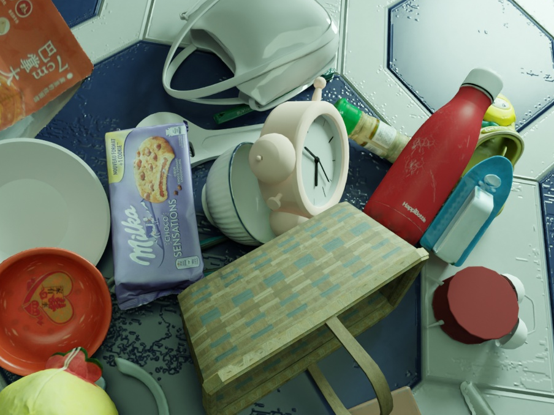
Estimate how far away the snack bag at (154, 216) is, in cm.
61.8
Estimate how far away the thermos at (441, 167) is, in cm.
67.1
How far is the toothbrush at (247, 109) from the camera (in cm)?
73.1
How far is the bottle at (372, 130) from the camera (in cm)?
71.4
